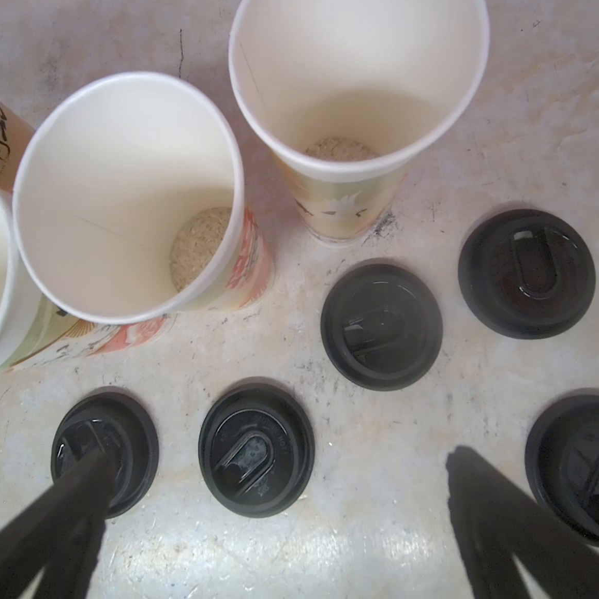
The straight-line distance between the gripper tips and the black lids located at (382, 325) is 0.179 metres.
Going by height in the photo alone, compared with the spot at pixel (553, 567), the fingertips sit higher.
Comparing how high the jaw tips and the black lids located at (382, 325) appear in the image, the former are lower.
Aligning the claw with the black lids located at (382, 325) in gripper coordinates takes 0.076 metres to the right and 0.052 metres down.
